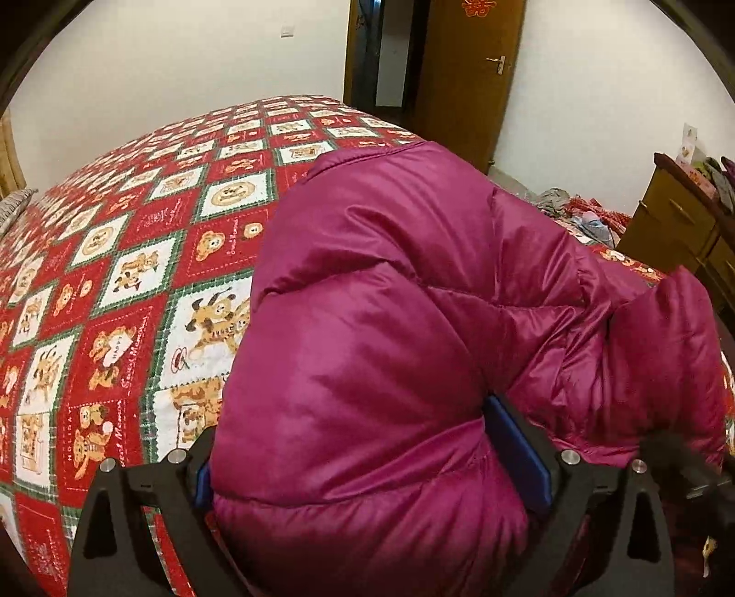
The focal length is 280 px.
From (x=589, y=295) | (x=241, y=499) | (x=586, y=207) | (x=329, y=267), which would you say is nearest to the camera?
(x=241, y=499)

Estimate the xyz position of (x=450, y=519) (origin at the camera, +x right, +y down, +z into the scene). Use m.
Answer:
(0.024, 0.061, 0.066)

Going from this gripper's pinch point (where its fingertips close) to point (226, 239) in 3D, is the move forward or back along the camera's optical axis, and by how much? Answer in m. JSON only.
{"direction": "forward", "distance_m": 0.083}

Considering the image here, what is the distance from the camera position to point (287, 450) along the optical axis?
0.222 feet

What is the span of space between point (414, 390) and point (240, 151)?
453 millimetres

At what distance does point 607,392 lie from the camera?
98mm

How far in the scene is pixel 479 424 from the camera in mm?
100

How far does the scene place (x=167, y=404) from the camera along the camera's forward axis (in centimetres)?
12.1

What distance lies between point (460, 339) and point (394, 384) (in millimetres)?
36

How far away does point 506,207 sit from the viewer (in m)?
0.127

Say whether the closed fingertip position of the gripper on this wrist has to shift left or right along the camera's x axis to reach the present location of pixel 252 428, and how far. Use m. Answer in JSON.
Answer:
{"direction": "left", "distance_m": 0.033}

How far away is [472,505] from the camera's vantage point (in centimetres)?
7.0

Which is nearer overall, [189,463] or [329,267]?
[189,463]

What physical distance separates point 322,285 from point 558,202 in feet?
5.693

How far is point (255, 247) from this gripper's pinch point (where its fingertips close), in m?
0.147

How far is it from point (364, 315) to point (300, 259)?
0.034m

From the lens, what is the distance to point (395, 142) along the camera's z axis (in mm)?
398

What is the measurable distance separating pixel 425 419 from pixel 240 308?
134mm

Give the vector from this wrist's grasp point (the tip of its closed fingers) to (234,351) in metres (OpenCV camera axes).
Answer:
(-0.077, -0.015, 0.016)

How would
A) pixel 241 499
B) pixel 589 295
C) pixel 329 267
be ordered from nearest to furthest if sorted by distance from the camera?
pixel 241 499
pixel 329 267
pixel 589 295

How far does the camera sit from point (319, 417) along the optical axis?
7.3cm

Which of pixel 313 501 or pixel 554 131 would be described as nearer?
pixel 313 501

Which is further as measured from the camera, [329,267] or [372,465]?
[329,267]

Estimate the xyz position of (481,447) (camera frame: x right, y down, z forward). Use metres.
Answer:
(0.042, 0.049, 0.092)

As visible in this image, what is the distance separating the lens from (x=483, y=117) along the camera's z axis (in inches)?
61.72

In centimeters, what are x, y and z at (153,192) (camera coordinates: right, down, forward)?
(-30.2, -17.2, 28.0)

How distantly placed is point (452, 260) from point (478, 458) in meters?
0.076
